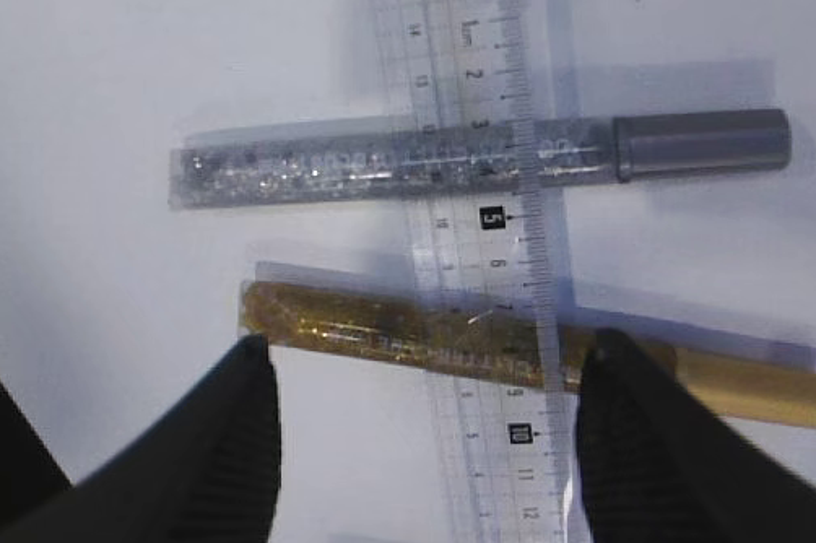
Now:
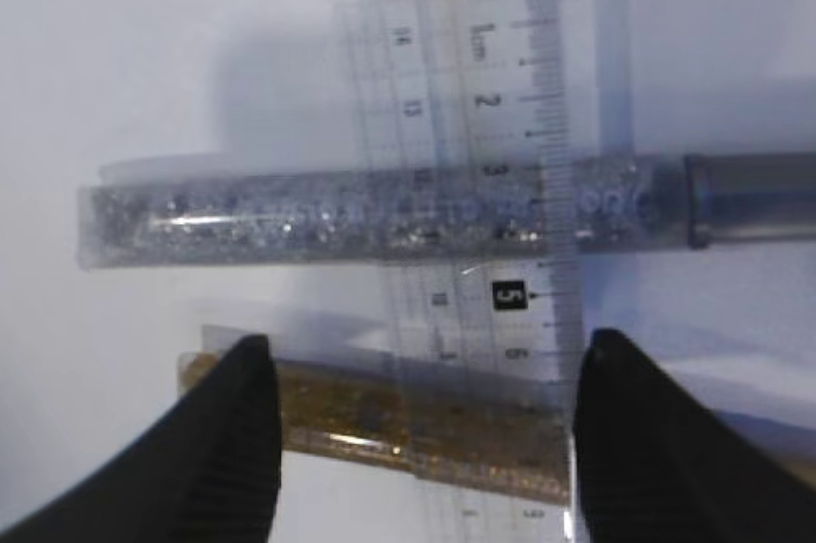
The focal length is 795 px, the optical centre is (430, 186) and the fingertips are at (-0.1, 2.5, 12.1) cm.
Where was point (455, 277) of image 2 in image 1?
[453, 206]
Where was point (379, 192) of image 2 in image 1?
[397, 144]
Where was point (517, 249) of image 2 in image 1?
[497, 183]
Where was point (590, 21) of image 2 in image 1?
[544, 19]
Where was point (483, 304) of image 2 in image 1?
[474, 226]
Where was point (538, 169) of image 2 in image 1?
[510, 122]
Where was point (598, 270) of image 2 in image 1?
[554, 198]
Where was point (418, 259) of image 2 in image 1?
[426, 193]
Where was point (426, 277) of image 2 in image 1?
[432, 206]
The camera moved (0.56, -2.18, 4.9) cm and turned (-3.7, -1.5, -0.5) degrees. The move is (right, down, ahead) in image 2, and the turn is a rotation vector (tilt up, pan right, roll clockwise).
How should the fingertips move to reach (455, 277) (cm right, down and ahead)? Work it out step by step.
Same point in image 1: (453, 206)
Lens distortion: small
Without the rotation = (453, 206) rotated by (3.7, 1.5, 0.5) degrees = (474, 155)
Parallax in y = 155 - 277 = -122 px
Pixels from centre = 155 - 186 = -31 px
Depth = (focal length * move down - pixels from centre * move ahead) / parallax = (795 * (-2.18) - (-31) * 4.9) / (-122) = (-1733.1 - (-151.9)) / (-122) = -1581.2 / (-122) = 13.0 cm
Right of the camera = (x - centre x) * depth / focal length = (455 - 430) * 13.0 / 795 = 0.4 cm
Down from the camera = (y - centre y) * depth / focal length = (277 - 186) * 13.0 / 795 = 1.5 cm
Offset = (right, down, depth) - fingertips = (0.4, 1.5, 13.0) - (-0.1, 2.5, 12.1) = (0.5, -1.0, 0.9) cm
Would closing now pinch that exact spot? maybe
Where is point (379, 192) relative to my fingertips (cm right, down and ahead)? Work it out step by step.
Same point in image 1: (397, 144)
Lens distortion: small
Without the rotation = (397, 144) rotated by (3.7, 1.5, 0.5) degrees = (418, 92)
Parallax in y = 92 - 192 = -100 px
Pixels from centre = 92 - 186 = -94 px
Depth = (focal length * move down - pixels from centre * move ahead) / parallax = (795 * (-2.18) - (-94) * 4.9) / (-100) = (-1733.1 - (-460.6)) / (-100) = -1272.5 / (-100) = 12.7 cm
Right of the camera = (x - centre x) * depth / focal length = (379 - 430) * 12.7 / 795 = -0.8 cm
Down from the camera = (y - centre y) * depth / focal length = (192 - 186) * 12.7 / 795 = 0.1 cm
Offset = (right, down, depth) - fingertips = (-0.8, 0.1, 12.7) - (-0.1, 2.5, 12.1) = (-0.7, -2.4, 0.6) cm
Would closing now pinch that exact spot? no
